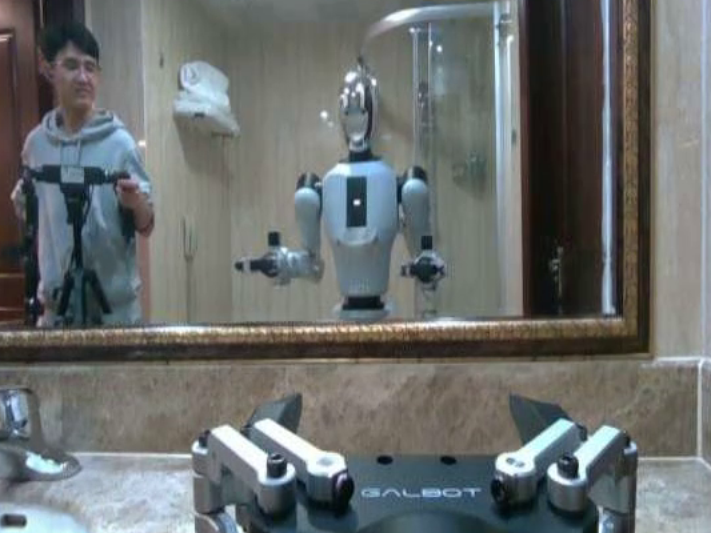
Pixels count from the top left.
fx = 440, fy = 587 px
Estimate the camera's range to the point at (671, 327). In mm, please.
~685 mm.
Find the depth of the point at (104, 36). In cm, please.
~200.7 cm.
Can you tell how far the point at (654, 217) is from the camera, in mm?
~686 mm.
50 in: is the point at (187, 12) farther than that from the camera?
Yes.
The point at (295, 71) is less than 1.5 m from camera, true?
No.
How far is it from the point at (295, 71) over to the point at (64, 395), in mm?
~2147 mm.
